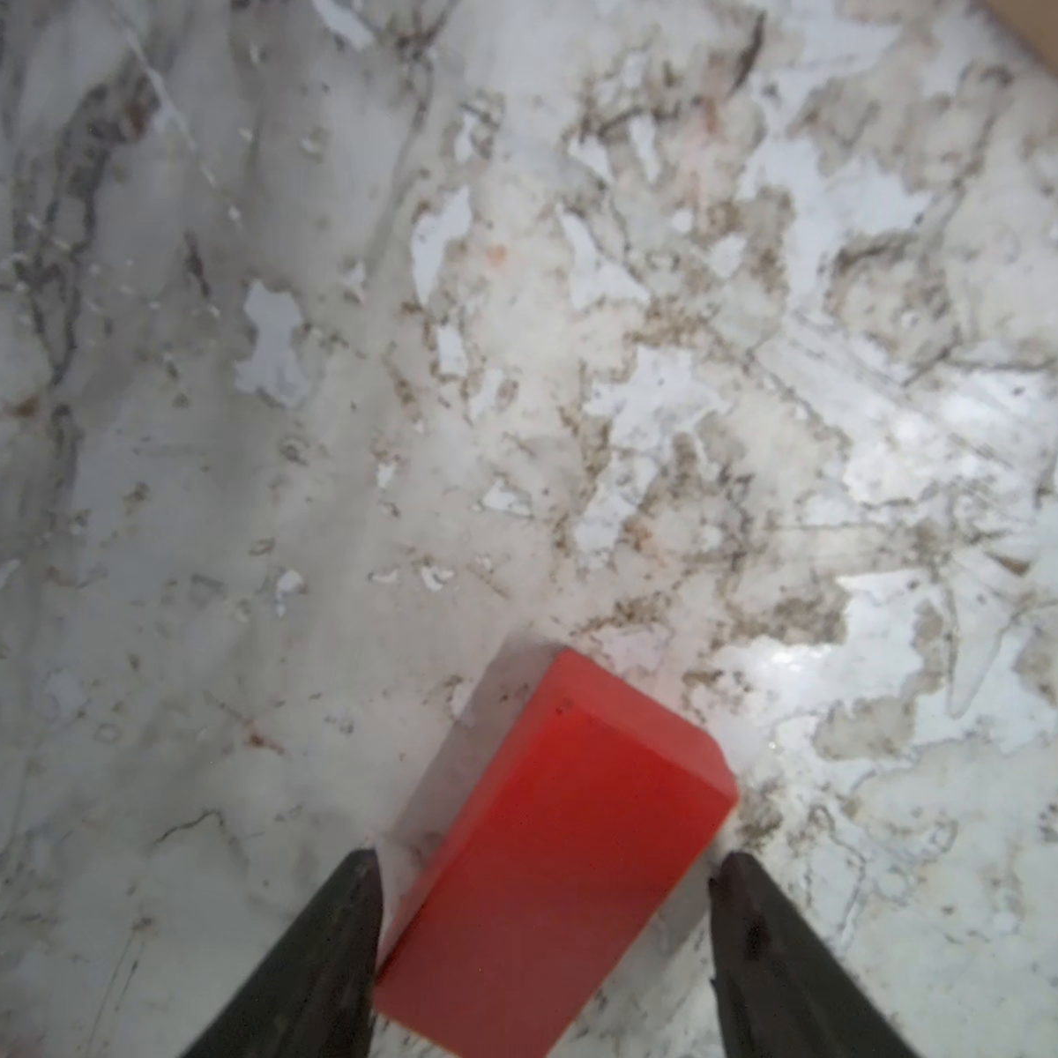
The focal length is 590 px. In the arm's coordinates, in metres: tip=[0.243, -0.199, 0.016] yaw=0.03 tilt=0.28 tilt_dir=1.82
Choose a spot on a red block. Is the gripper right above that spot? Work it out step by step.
Red block: at (607, 795)
Going straight down, the gripper lands at: (542, 875)
Error right in the image ≈ 0.010 m
Error up in the image ≈ 0.020 m
Image right, in the arm's axes = (cos(yaw), sin(yaw)) = (cos(0.03), sin(0.03)) = (1.000, 0.030)
Image up, in the arm's axes = (-sin(yaw), cos(yaw)) = (-0.030, 1.000)
Move = error right × image right + error up × image up = 0.010 × (1.000, 0.030) + 0.020 × (-0.030, 1.000) = (0.009, 0.020) m
New position = tip + move = (0.243, -0.199) + (0.009, 0.020) = (0.252, -0.179) m
Length of the move = √(0.009² + 0.020²) = 0.022 m
Lined up (within 0.02 m)? 0.022 ≥ 0.02, so no
